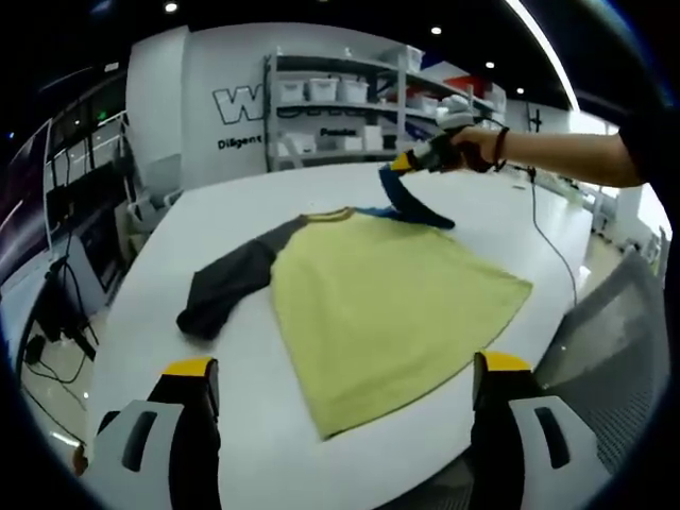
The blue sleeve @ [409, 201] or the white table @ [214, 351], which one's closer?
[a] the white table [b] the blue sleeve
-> a
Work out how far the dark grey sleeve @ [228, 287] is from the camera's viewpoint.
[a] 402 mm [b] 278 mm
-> b
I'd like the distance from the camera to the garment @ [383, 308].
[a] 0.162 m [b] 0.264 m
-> b
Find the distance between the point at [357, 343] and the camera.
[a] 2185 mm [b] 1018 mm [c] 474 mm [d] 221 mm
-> d
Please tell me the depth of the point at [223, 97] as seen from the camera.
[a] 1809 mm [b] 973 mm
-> a
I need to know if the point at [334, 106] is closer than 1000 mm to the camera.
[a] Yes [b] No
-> b
